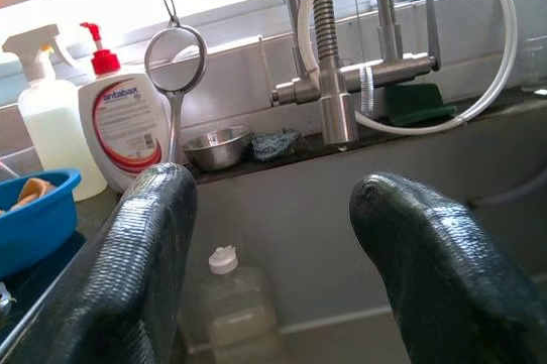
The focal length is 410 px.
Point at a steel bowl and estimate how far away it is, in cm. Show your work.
Pixel: (214, 151)
Edge pixels: (188, 158), (250, 142)
Apparent span = √((250 − 188)² + (158 − 142)²) = 64 px
Real span ≈ 7.4 cm
Depth = focal length × real span / apparent span = 410 × 7.4 / 64 = 47.4 cm
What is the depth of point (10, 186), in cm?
42.4
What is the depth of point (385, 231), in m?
0.09
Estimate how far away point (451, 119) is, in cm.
44.3
